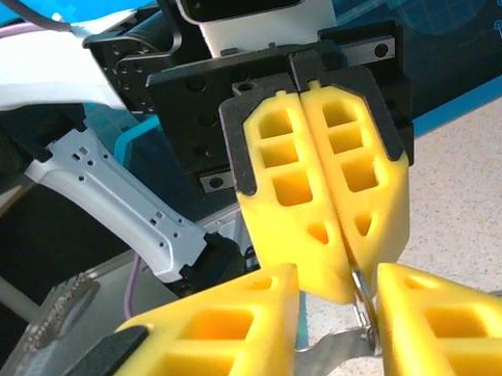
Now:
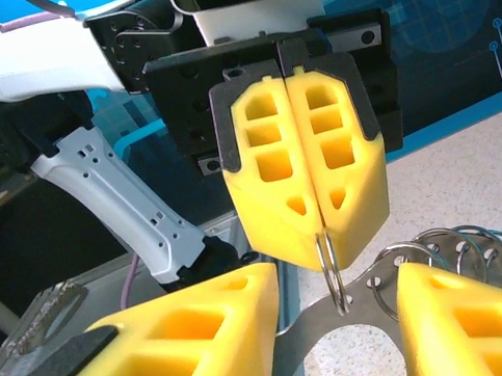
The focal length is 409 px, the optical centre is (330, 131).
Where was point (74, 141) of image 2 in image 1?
[67, 144]
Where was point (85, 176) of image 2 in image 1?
[81, 179]
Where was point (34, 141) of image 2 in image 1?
[26, 147]
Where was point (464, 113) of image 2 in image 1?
[469, 96]
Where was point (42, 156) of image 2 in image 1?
[35, 161]
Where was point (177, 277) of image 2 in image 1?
[180, 276]
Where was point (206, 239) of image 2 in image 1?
[207, 236]
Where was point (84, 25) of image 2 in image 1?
moved
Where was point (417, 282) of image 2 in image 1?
on the gripper
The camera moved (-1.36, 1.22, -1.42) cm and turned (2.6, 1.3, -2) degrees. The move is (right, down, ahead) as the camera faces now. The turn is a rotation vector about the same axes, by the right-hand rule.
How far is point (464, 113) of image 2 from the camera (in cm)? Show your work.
Same point in image 1: (469, 96)
Lens distortion: small
Corrected for the turn = (469, 96) rotated by (-2.6, -1.3, 2) degrees = (459, 119)
Disparity in y = 119 - 113 = 6 px, too small to triangulate
Depth ≈ 80.4 cm
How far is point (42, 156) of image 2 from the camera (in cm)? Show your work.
Same point in image 1: (35, 161)
Lens distortion: too large to triangulate
Depth ≈ 40.4 cm
